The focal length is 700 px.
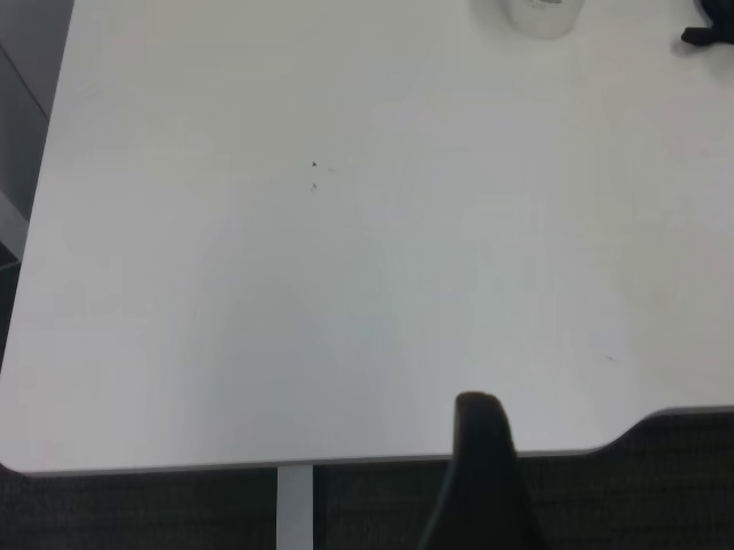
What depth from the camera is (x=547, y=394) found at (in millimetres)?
470

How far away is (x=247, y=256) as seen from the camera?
0.520 meters

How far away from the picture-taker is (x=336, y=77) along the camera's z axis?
0.594m

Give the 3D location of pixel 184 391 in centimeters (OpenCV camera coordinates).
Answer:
(-12.8, 7.3, 47.6)

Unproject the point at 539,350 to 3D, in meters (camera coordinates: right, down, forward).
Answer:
(0.113, 0.046, 0.484)

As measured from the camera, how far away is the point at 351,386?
475 millimetres

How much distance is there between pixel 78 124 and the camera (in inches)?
22.67

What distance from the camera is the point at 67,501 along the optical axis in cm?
118.0

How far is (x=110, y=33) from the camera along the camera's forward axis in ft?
2.029

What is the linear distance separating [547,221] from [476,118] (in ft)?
0.357

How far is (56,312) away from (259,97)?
0.233 metres

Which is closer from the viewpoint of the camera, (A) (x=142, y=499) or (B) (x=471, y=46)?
(B) (x=471, y=46)

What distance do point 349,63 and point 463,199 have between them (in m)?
0.165

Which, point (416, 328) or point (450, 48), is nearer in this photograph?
point (416, 328)

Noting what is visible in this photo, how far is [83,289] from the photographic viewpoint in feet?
1.675

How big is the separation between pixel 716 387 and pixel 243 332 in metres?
0.321

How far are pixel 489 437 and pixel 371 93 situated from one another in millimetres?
512

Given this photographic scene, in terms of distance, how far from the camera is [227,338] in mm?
492

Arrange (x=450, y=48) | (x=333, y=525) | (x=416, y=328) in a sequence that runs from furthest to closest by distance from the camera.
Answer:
1. (x=333, y=525)
2. (x=450, y=48)
3. (x=416, y=328)

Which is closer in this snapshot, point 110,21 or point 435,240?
point 435,240

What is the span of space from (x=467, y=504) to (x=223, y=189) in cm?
48.6

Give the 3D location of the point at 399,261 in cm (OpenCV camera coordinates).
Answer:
(1.8, -1.6, 51.6)

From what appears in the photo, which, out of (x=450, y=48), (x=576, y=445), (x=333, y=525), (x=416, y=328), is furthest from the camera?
(x=333, y=525)
